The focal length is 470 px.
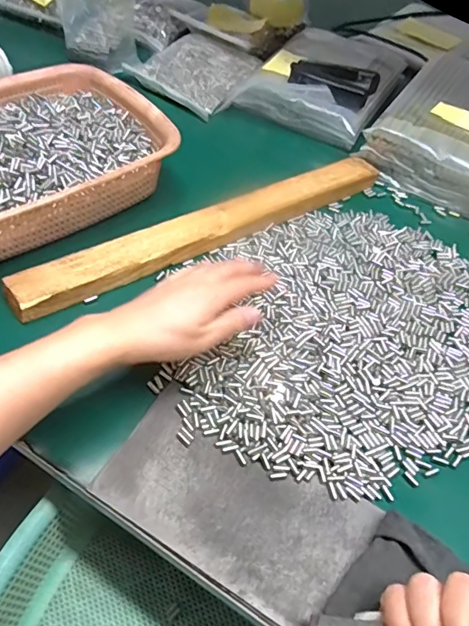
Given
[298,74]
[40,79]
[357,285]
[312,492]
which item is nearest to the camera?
[312,492]

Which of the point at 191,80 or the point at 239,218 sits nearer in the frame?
the point at 239,218

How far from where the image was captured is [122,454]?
0.351m

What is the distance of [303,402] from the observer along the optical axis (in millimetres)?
386

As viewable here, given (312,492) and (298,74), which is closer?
(312,492)

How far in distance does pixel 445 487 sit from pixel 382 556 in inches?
3.54

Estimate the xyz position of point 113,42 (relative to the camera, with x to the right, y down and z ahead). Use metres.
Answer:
(-0.169, -0.377, 0.675)

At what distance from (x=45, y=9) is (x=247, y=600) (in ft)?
2.771

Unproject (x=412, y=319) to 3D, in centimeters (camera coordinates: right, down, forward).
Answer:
(17.2, 0.7, 46.6)

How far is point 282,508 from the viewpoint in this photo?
0.344 metres

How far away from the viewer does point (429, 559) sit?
31.0cm

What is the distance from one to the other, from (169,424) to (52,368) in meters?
0.110

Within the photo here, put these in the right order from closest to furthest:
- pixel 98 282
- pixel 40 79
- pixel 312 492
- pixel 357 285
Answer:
pixel 312 492
pixel 98 282
pixel 357 285
pixel 40 79

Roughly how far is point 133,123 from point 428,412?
0.425 m

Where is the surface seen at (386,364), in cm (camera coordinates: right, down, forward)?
(13.4, 4.6, 42.4)

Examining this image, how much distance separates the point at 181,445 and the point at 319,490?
0.110 meters

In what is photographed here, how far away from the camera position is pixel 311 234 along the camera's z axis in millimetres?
522

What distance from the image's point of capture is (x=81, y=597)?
40.6cm

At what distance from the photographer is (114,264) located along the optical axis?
1.451ft

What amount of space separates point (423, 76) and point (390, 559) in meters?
0.592

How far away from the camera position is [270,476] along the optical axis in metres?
0.356

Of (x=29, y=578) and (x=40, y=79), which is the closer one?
(x=29, y=578)

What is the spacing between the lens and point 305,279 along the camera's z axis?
0.479 metres
